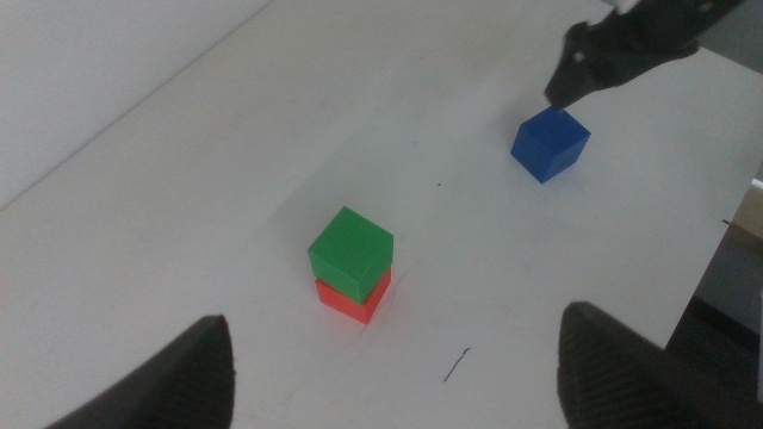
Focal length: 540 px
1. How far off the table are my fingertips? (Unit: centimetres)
About 36.9cm.
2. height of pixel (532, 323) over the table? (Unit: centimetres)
About 0.0cm.
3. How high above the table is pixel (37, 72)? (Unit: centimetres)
About 12.4cm.
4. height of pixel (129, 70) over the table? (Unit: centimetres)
About 5.8cm.
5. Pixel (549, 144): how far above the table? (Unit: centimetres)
About 4.7cm.
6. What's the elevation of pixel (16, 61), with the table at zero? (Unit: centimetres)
About 14.7cm.
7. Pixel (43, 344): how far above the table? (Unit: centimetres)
About 0.0cm.
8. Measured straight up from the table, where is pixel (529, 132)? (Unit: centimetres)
About 4.5cm.
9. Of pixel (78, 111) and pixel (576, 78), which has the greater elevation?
Pixel (576, 78).
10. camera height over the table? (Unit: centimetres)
About 48.6cm.
